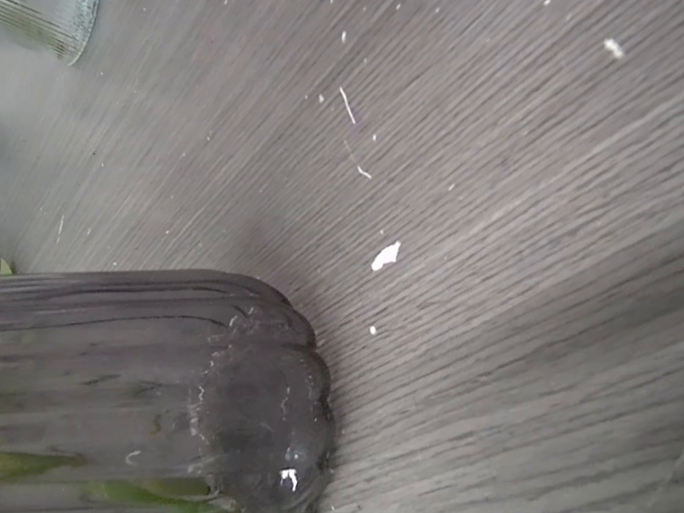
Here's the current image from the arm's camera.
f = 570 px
Prompt: What is the depth value of the point at (138, 387)? Answer in centimetres.
Response: 16.3 cm.

Prompt: how far apart the point at (488, 504) and the point at (376, 59)
Answer in centimetres.
Response: 13.2 cm.

Prompt: Is the point at (376, 59) at less than 8 cm from the camera?
Response: No.

Prompt: Find which of the point at (259, 219) and the point at (374, 65) lies farther from the camera.
Response: The point at (259, 219).

Prompt: What distance separates the point at (299, 502) from the camera? Answer in centimetres.
Response: 17.7 cm.

